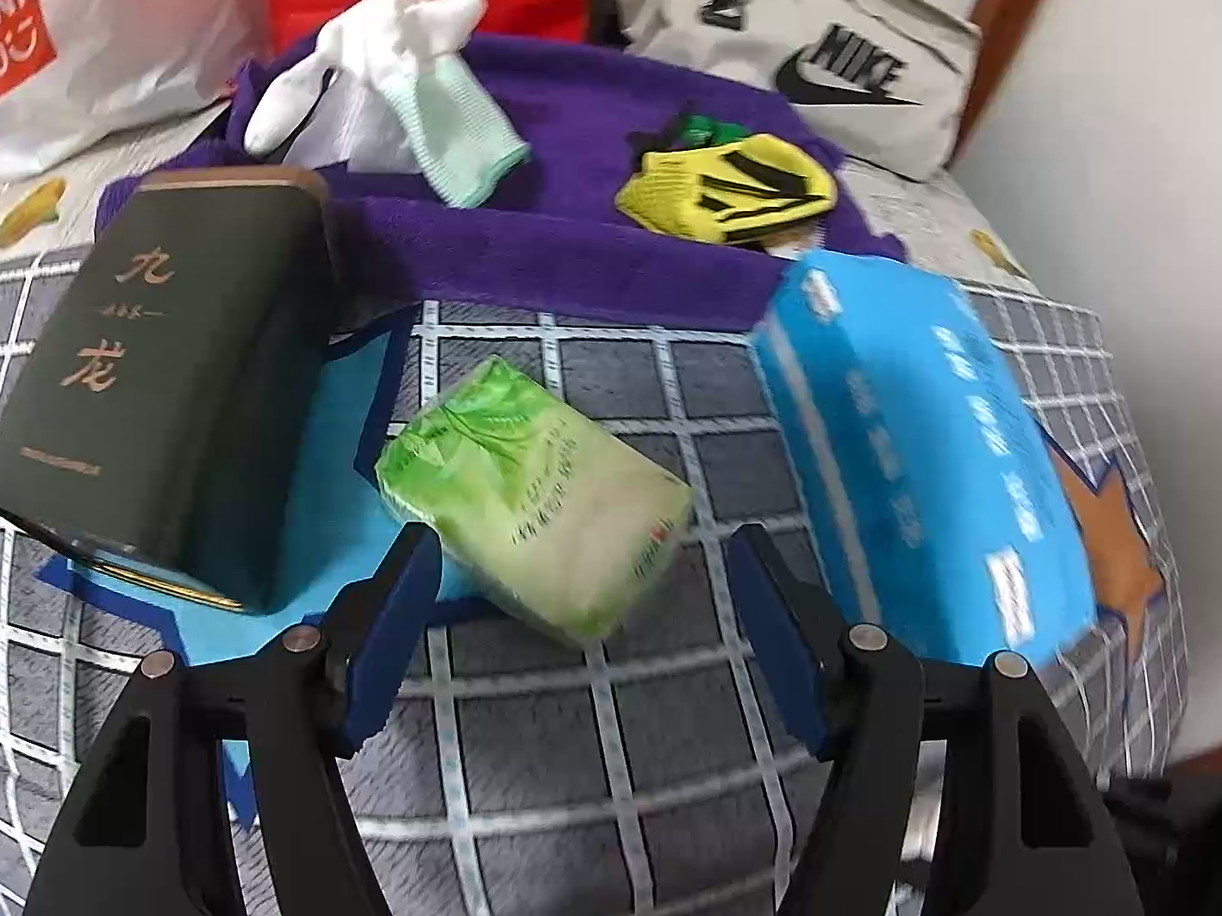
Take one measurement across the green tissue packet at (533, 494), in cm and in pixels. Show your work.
True size ≈ 4.9 cm
Endpoints: (476, 580), (586, 418)
Size in pixels = √((586 - 476)² + (580 - 418)²) = 196 px
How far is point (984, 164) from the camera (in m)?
0.486
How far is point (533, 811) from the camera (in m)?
0.106
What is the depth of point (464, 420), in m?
0.134
